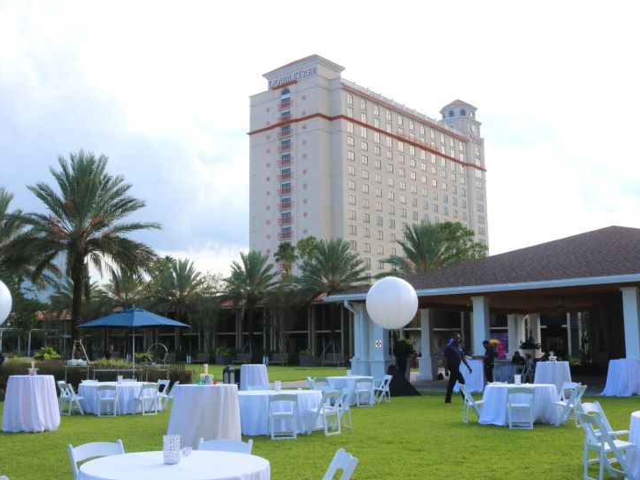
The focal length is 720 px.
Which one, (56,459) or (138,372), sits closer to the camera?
(56,459)

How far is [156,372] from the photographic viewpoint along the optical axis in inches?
875

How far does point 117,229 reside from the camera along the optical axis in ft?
92.7

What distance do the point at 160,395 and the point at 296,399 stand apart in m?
6.16

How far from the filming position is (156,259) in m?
29.5

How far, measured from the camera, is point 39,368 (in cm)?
2114

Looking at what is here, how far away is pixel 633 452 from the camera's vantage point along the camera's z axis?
7.75 m

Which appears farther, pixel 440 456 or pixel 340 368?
pixel 340 368

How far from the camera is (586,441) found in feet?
26.2

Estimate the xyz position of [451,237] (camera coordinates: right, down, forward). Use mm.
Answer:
(9765, -192, 53728)

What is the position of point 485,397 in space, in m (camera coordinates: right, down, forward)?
(3.04, 2.90, 13.38)

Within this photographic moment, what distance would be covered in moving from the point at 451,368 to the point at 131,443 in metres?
8.33

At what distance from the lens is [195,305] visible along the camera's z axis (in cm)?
5289

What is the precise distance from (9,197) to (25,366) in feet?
43.3

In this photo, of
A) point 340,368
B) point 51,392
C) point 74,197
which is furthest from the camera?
point 340,368

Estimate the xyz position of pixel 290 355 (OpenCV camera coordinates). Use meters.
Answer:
(-2.14, 8.27, 51.01)

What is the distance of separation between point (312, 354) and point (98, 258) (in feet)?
80.6

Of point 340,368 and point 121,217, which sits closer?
point 121,217

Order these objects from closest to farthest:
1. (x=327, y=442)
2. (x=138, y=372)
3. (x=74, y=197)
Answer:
(x=327, y=442) < (x=138, y=372) < (x=74, y=197)

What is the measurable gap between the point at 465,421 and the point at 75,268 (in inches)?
737

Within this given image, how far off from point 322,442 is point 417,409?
5.53 meters

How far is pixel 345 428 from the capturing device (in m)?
12.9

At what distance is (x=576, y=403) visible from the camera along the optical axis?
41.1ft
